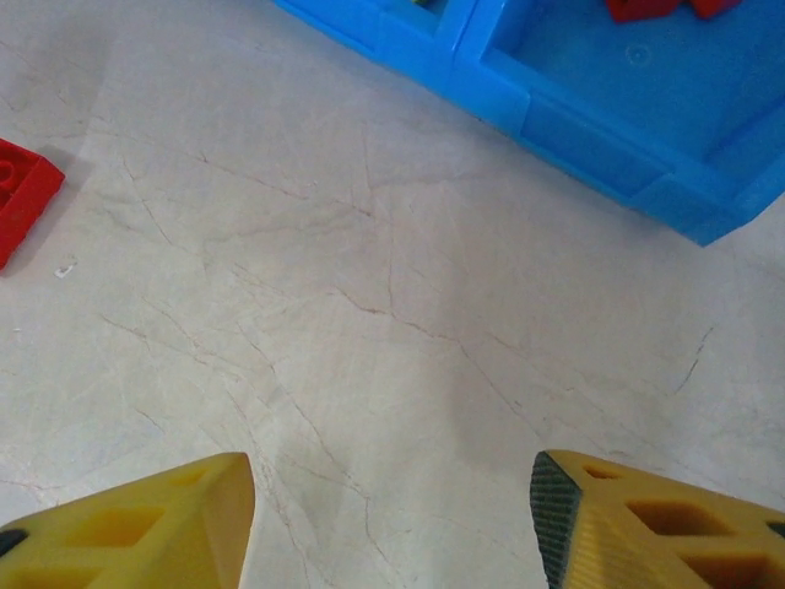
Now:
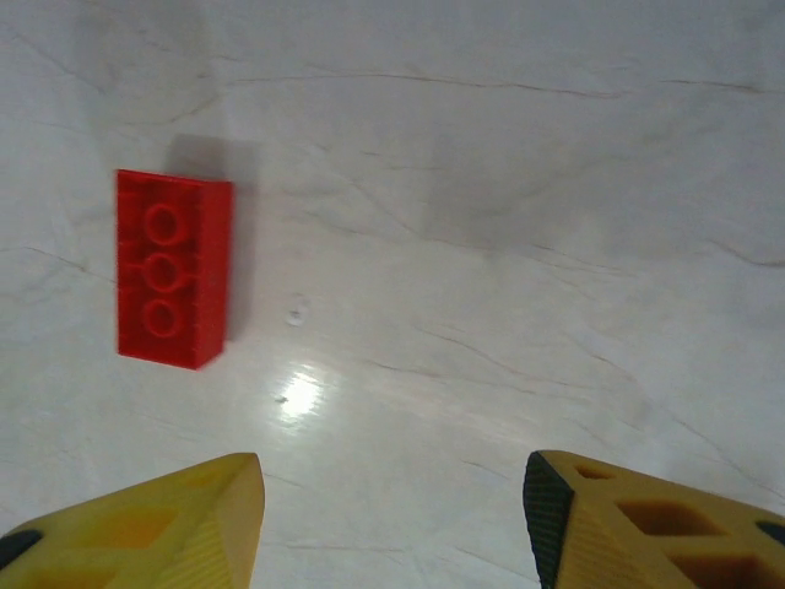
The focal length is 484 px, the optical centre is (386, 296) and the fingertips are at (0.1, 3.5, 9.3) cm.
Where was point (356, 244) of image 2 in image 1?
[127, 236]
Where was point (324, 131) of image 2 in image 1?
[137, 169]
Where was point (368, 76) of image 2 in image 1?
[176, 151]
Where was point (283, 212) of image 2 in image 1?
[89, 205]
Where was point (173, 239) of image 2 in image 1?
[3, 182]
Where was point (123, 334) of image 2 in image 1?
out of view
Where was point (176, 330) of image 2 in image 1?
out of view
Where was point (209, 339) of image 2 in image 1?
out of view
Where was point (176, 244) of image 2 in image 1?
[3, 186]
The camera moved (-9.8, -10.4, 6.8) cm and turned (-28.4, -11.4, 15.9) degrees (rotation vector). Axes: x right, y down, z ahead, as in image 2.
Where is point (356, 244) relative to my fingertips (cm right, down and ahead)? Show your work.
Same point in image 1: (127, 236)
Lens distortion: small
Corrected for the turn = (127, 236) rotated by (28.4, 11.4, -15.9) degrees = (169, 48)
Disparity in y = 48 - 244 = -196 px
Pixels from centre = 48 - 296 = -248 px
Depth = (focal length · move down - pixels from centre · move ahead) / disparity = (484 · (-10.4) - (-248) · 6.8) / (-196) = (-5033.6 - (-1686.4)) / (-196) = -3347.2 / (-196) = 17.1 cm
Right of the camera = (x - centre x) · depth / focal length = (356 - 386) · 17.1 / 484 = -1.1 cm
Down from the camera = (y - centre y) · depth / focal length = (244 - 296) · 17.1 / 484 = -1.8 cm
Offset = (right, down, depth) - fingertips = (-1.1, -1.8, 17.1) - (0.1, 3.5, 9.3) = (-1.2, -5.3, 7.8) cm
If I closed now, would that point be between the fingertips? no
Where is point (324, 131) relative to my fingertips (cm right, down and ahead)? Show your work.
Same point in image 1: (137, 169)
Lens distortion: small
Corrected for the turn = (137, 169) rotated by (28.4, 11.4, -15.9) degrees = (140, -38)
Disparity in x = 140 - 324 = -184 px
Pixels from centre = 140 - 386 = -246 px
Depth = (focal length · move right - pixels from centre · move ahead) / disparity = (484 · (-9.8) - (-246) · 6.8) / (-184) = (-4743.2 - (-1672.8)) / (-184) = -3070.4 / (-184) = 16.7 cm
Right of the camera = (x - centre x) · depth / focal length = (324 - 386) · 16.7 / 484 = -2.1 cm
Down from the camera = (y - centre y) · depth / focal length = (131 - 296) · 16.7 / 484 = -5.7 cm
Offset = (right, down, depth) - fingertips = (-2.1, -5.7, 16.7) - (0.1, 3.5, 9.3) = (-2.2, -9.2, 7.4) cm
If I closed now, would that point be between the fingertips? no
